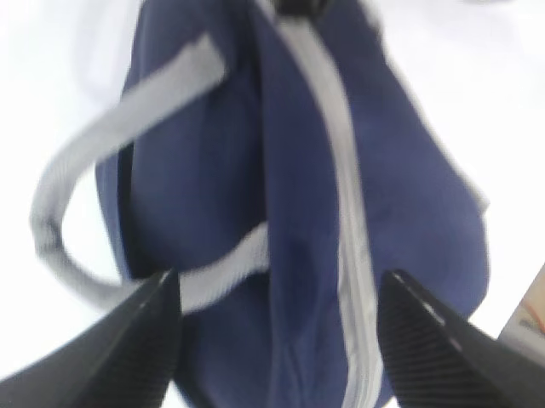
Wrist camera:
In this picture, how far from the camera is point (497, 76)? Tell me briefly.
Seen from the camera, point (497, 76) lies at a depth of 15.8 inches.

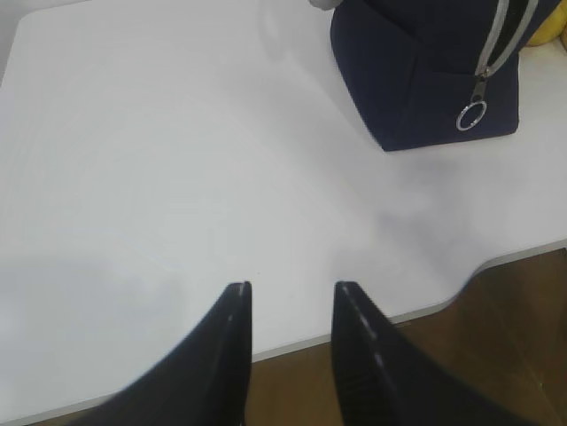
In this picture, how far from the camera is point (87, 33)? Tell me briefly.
Seen from the camera, point (87, 33) lies at a depth of 24.8 inches.

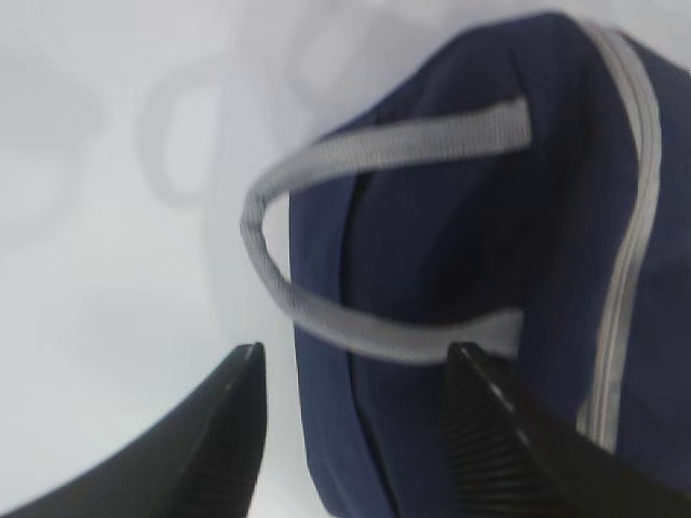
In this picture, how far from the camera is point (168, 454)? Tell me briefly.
Seen from the camera, point (168, 454) lies at a depth of 2.9 inches.

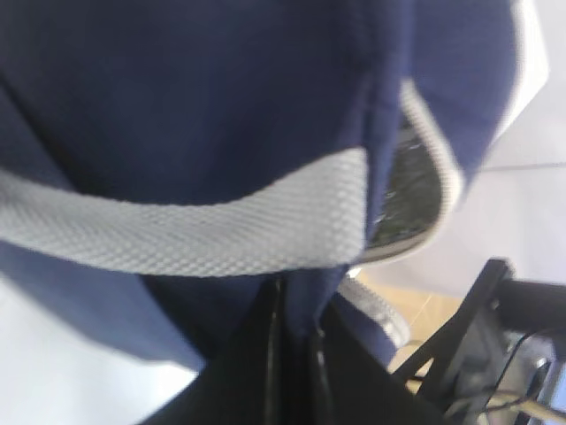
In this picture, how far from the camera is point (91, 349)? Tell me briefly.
Seen from the camera, point (91, 349) lies at a depth of 9.7 inches.

